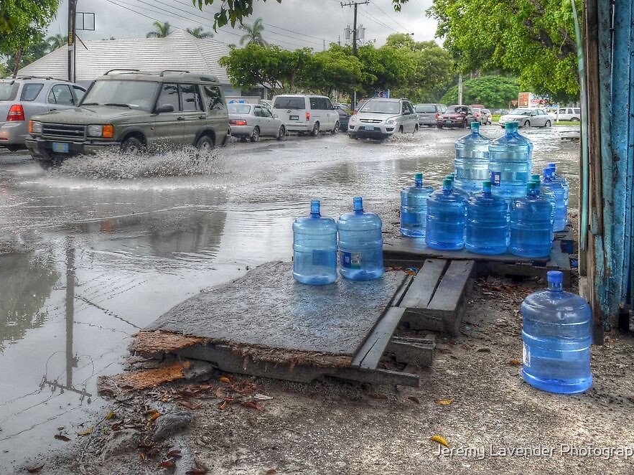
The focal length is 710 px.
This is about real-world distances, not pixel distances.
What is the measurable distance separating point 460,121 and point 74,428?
151 ft

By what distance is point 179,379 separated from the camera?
4.13m

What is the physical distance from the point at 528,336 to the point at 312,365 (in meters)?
1.32

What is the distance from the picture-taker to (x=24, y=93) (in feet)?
55.2

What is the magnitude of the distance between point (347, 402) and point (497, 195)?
11.0ft

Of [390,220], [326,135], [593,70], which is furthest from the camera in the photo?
[326,135]

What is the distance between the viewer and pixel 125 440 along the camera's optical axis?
345cm

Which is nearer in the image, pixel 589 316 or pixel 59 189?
pixel 589 316

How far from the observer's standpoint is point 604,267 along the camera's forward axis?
4.91 m

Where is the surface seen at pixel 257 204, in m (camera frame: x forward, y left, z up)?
(11.11, 0.93, 0.51)

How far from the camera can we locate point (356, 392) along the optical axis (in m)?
4.03

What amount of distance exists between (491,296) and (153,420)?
336 centimetres

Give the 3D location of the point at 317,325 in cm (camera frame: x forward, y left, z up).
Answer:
(452, 0, -56)

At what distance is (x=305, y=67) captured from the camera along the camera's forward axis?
46.5 metres

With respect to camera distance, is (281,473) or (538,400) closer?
(281,473)

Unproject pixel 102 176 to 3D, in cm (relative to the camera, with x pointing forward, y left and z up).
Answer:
(1387, 421, 120)

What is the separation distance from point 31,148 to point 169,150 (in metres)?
2.75

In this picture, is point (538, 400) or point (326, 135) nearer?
point (538, 400)

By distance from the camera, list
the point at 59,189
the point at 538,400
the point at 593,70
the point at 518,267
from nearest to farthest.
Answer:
1. the point at 538,400
2. the point at 593,70
3. the point at 518,267
4. the point at 59,189

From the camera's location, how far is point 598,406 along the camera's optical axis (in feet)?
12.8

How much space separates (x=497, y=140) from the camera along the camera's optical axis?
7881mm

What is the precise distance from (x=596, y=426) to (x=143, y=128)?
1210cm

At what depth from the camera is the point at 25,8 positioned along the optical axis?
82.7 feet
